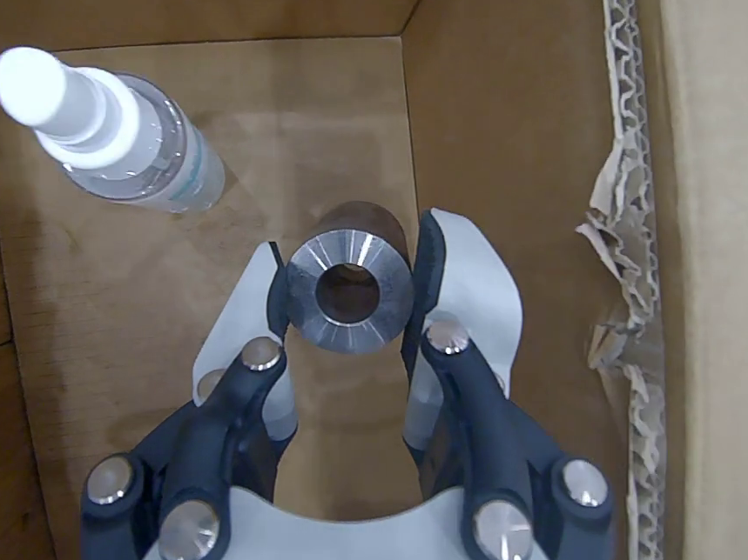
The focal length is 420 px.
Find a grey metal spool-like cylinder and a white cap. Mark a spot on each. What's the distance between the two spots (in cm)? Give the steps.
Grey metal spool-like cylinder: pixel (349, 283), depth ~ 11.8 cm
White cap: pixel (83, 113), depth ~ 9.2 cm
Offset in the image plane ~ 7.2 cm
Depth offset = 11.8 - 9.2 = 2.6 cm
Distance = sqrt(offset in the image plane**2 + depth offset**2) = sqrt(7.2**2 + 2.6**2) = 7.7 cm
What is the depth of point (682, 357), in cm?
9.4
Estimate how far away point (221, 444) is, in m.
0.073
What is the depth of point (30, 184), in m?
0.211
